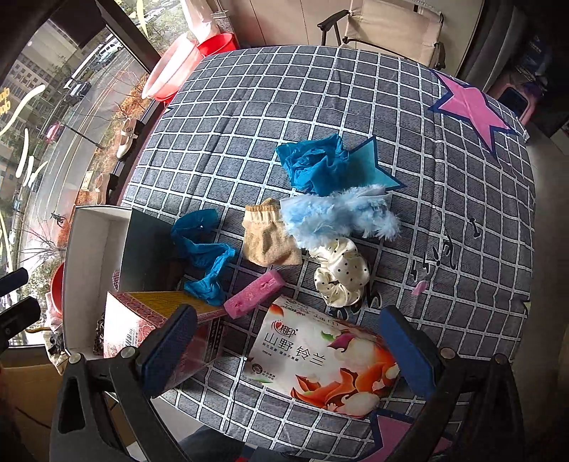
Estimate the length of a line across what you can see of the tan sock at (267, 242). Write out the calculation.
Actual size ~ 7.6 cm
Edge pixels: (254, 205), (276, 265)
Apparent size = sqrt((276 - 254)**2 + (265 - 205)**2) = 64 px
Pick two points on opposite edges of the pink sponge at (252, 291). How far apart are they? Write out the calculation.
Actual size ~ 2.5 cm
Edge pixels: (247, 285), (261, 303)
Apparent size = sqrt((261 - 247)**2 + (303 - 285)**2) = 23 px
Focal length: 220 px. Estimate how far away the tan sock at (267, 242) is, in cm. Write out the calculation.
Depth = focal length * actual size / apparent size = 220 * 7.6 / 64 = 26.1 cm
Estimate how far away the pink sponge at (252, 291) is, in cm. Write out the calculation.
Depth = focal length * actual size / apparent size = 220 * 2.5 / 23 = 23.9 cm
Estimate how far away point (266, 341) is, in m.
0.202
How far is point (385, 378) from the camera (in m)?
0.174
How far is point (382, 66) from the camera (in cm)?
29.0
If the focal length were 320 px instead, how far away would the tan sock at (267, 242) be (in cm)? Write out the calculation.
Depth = focal length * actual size / apparent size = 320 * 7.6 / 64 = 38.0 cm
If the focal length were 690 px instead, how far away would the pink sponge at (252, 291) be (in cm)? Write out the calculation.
Depth = focal length * actual size / apparent size = 690 * 2.5 / 23 = 75.0 cm
